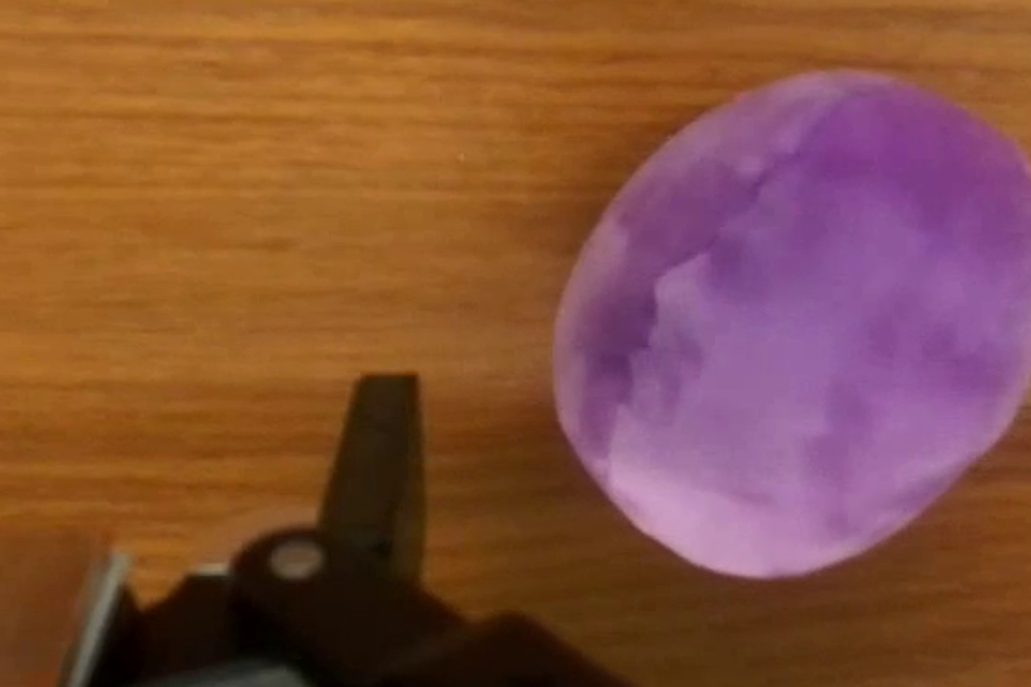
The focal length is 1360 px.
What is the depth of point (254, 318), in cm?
22.7
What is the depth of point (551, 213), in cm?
22.1
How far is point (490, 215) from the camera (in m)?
0.221
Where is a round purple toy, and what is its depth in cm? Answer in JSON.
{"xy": [813, 327], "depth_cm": 17.1}
